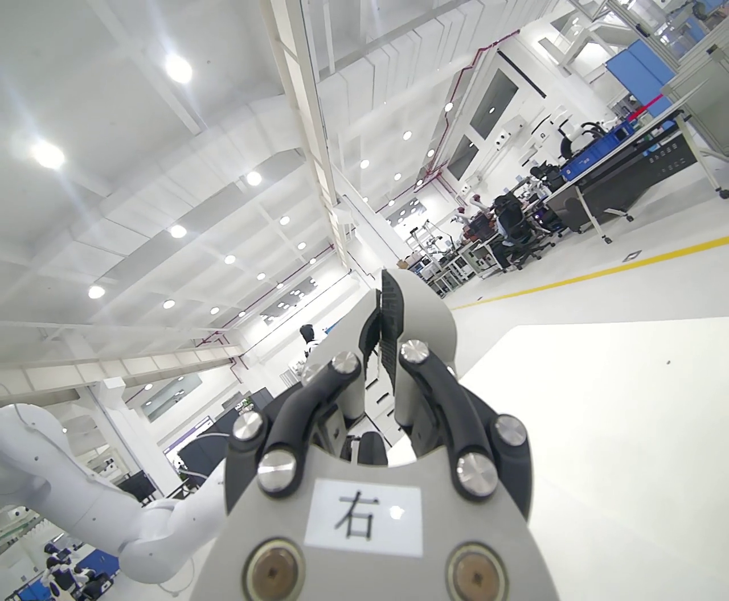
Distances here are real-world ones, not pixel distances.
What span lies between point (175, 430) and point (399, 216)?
7336 mm

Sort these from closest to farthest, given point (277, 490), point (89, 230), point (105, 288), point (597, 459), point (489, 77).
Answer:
1. point (277, 490)
2. point (597, 459)
3. point (89, 230)
4. point (105, 288)
5. point (489, 77)

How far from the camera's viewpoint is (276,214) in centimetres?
540.4

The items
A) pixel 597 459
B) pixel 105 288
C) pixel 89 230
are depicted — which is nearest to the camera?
pixel 597 459

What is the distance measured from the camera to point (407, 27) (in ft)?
11.636

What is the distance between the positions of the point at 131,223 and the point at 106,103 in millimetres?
1313

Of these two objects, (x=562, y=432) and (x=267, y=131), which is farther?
(x=267, y=131)

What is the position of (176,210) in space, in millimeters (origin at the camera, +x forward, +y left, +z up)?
(3380, 2350, 934)

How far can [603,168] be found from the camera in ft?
8.870

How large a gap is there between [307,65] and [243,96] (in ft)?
3.390

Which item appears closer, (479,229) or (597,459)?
(597,459)

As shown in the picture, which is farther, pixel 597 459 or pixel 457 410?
pixel 597 459

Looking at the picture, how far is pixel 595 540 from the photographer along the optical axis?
0.205 metres

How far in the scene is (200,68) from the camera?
2624 mm

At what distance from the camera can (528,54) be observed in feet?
15.698

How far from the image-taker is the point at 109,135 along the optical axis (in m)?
2.609

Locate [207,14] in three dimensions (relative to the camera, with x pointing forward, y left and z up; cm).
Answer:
(228.5, 140.7, 247.6)

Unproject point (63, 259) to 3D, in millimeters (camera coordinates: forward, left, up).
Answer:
(3018, 3595, 287)

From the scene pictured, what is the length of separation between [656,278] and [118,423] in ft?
22.631

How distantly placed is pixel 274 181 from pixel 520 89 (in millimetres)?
5293

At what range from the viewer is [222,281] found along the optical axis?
230.11 inches

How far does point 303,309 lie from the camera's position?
7066mm

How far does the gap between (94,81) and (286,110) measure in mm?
1906
